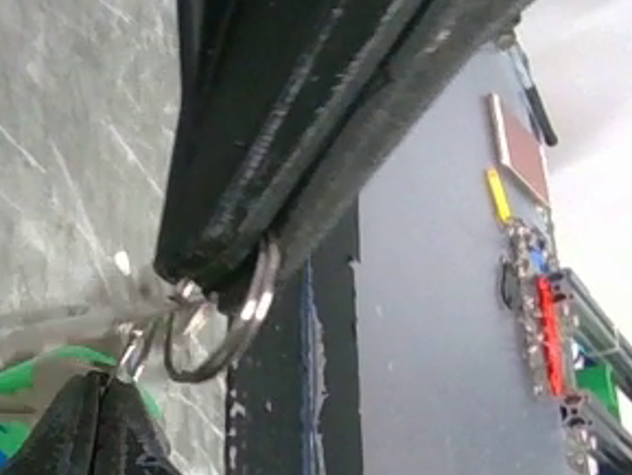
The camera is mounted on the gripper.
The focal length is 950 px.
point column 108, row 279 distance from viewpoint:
36 centimetres
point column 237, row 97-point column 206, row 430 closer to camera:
Point column 237, row 97
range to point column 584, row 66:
144 centimetres
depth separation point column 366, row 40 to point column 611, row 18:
125 centimetres
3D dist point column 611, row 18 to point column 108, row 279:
115 centimetres
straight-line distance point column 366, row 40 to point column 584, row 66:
139 centimetres
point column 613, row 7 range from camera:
134 centimetres
